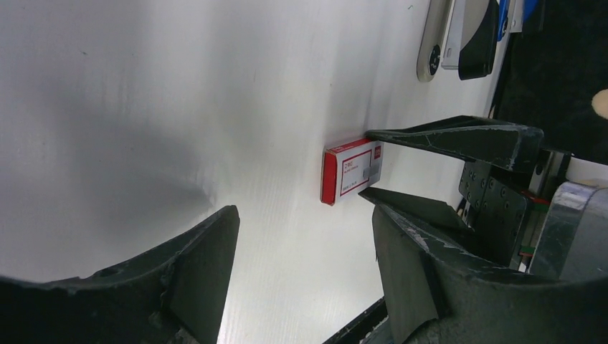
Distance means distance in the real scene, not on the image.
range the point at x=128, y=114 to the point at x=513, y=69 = 0.64m
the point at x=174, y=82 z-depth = 0.12m
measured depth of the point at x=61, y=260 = 0.11m
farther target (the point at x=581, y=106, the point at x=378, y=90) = the point at x=581, y=106
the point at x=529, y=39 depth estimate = 0.52m
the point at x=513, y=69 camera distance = 0.55m
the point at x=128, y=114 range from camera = 0.11m
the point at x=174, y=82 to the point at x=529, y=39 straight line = 0.61m
